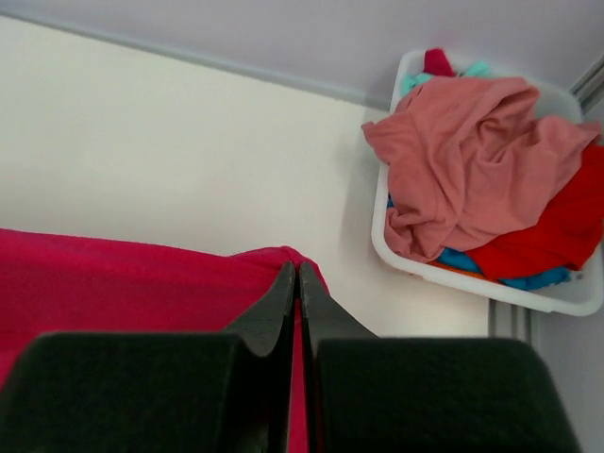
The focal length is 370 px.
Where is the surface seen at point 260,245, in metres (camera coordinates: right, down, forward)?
(-0.057, 0.026, 0.491)

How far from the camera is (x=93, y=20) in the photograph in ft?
2.065

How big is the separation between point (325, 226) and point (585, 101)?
0.418m

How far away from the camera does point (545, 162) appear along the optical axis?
1.235 ft

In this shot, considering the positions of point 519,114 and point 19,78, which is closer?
point 519,114

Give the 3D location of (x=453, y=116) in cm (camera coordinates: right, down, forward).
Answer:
(16.0, -11.7, 39.2)

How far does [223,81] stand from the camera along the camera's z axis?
0.614m

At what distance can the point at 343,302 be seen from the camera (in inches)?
18.37

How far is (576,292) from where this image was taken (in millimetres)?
409

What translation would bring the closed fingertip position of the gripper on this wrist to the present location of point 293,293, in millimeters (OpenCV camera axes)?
(0, 2, -36)

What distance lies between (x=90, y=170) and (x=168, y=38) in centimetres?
27.5

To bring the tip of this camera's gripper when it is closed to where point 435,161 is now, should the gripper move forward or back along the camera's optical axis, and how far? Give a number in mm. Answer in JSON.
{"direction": "forward", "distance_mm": 241}

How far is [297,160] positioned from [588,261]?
1.265 feet

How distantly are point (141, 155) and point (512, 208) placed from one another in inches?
19.41

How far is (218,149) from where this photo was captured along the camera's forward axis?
21.77 inches

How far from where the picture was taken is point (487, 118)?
38.3 centimetres

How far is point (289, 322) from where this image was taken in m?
0.091

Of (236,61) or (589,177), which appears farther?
(236,61)

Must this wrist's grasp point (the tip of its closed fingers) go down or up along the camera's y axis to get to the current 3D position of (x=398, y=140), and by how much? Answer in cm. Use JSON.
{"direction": "up", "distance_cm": 11.3}

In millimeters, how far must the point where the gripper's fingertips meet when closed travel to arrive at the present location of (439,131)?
307

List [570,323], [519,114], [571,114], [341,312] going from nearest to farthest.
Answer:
[341,312]
[519,114]
[570,323]
[571,114]

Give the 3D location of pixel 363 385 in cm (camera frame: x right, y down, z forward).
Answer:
(0.5, 1.3, 3.1)

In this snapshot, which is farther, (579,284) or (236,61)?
(236,61)

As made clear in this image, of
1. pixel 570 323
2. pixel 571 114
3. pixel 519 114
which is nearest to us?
pixel 519 114

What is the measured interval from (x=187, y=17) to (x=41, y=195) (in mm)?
350

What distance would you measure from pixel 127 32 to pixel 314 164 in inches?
16.26

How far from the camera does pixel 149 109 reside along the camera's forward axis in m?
0.577
